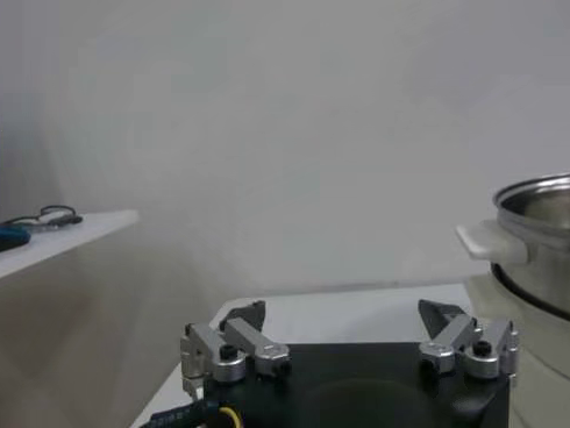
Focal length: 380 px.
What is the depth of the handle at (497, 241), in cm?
31.9
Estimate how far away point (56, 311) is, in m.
0.838
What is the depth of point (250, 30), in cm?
66.6
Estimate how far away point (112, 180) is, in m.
0.758
